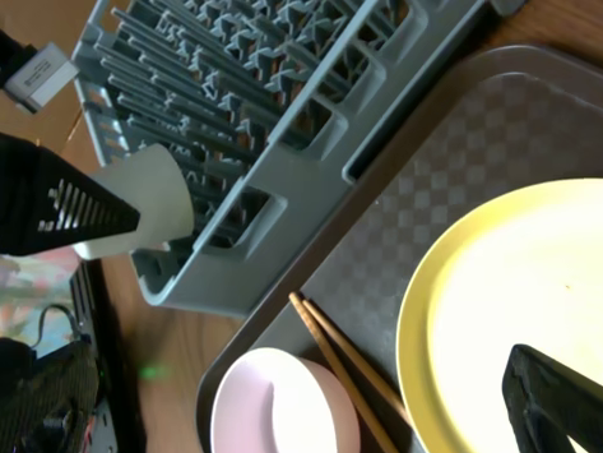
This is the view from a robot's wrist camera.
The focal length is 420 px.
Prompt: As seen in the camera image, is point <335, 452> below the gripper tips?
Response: yes

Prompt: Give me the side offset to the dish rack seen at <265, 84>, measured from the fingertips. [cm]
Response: 3.1 left

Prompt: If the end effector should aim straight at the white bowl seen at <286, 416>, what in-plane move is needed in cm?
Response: 0.8 left; 20.4 down

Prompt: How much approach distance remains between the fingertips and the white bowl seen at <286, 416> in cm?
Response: 16.6

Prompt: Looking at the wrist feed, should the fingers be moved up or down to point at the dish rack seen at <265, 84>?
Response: up

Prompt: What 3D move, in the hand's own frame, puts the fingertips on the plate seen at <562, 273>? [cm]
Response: 14.6 right; 4.5 down; 12.3 forward

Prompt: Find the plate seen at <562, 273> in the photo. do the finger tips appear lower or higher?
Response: lower

